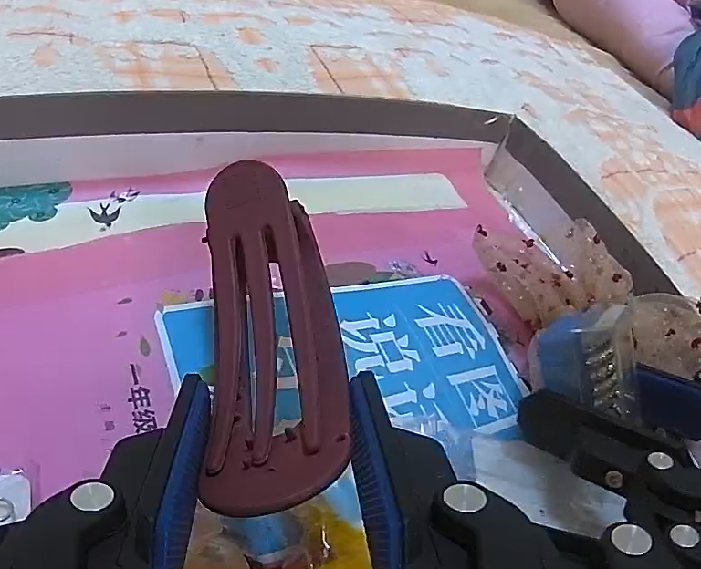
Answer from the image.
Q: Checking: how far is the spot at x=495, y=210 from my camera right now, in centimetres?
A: 28.1 cm
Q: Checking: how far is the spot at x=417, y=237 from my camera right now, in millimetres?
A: 241 mm
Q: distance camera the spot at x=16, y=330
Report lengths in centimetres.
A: 14.5 cm
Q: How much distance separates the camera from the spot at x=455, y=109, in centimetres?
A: 26.7 cm
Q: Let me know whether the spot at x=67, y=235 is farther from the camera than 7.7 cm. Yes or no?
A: Yes
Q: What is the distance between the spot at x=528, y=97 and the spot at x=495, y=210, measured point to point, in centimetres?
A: 18.6 cm
